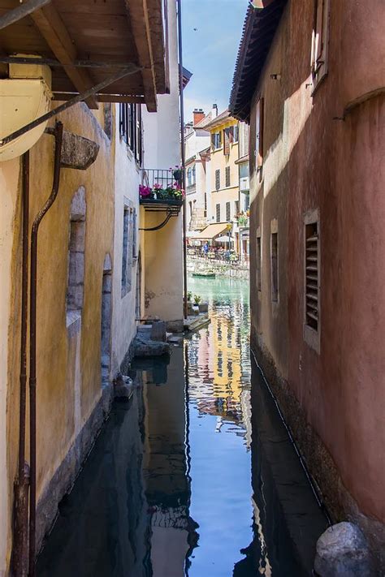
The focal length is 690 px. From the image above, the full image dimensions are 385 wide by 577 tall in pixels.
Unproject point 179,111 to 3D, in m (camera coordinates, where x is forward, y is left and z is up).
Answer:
(21.05, 0.39, 5.42)

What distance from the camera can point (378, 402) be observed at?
488 centimetres

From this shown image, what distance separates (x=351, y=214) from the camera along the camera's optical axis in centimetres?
535

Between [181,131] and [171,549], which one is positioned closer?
[171,549]

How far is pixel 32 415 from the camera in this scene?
5.00m

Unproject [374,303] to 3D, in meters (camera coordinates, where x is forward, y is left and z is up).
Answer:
(4.92, -1.31, -0.10)

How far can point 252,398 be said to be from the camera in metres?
11.5

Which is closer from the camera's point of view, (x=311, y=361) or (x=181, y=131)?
(x=311, y=361)

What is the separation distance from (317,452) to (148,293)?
13431mm

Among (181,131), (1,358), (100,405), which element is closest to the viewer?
(1,358)

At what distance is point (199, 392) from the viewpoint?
472 inches

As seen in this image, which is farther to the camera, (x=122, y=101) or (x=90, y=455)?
(x=90, y=455)

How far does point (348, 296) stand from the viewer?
5469 millimetres

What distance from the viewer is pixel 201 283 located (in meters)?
41.2

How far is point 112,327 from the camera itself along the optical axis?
1075 centimetres

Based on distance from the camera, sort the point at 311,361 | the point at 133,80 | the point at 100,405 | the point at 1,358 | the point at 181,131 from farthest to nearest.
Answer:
the point at 181,131 → the point at 100,405 → the point at 311,361 → the point at 133,80 → the point at 1,358

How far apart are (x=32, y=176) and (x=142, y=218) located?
1379 centimetres

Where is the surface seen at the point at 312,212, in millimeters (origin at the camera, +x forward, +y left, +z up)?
(7500, -1308, 833)

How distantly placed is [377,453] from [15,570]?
2634 mm

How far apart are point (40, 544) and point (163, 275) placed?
1495 centimetres

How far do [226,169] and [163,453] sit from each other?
51.0 meters

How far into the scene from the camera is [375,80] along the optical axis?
495 cm

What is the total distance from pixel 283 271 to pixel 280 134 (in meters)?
2.29
